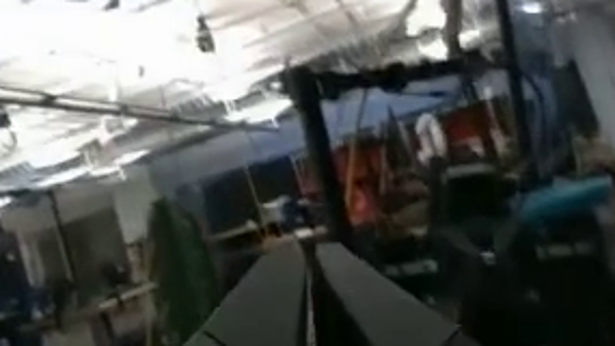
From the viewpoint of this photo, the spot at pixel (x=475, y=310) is 29.8 inches away.
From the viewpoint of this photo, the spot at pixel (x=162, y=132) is 228.7 inches away.
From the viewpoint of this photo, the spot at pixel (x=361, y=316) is 3.2 inches away.
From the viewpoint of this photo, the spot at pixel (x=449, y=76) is 54.8 inches away.
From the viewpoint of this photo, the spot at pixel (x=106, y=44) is 221.3 inches away.
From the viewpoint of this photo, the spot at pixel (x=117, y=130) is 226.8 inches away.
